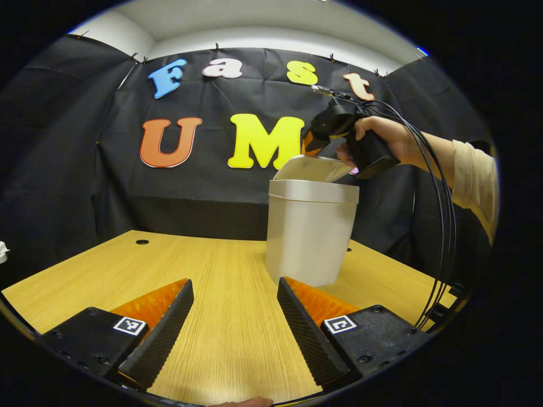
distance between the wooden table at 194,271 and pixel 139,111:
90.0 cm.
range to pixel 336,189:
34.9 cm.
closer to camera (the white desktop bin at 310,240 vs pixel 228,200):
The white desktop bin at 310,240.
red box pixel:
Not in this picture.
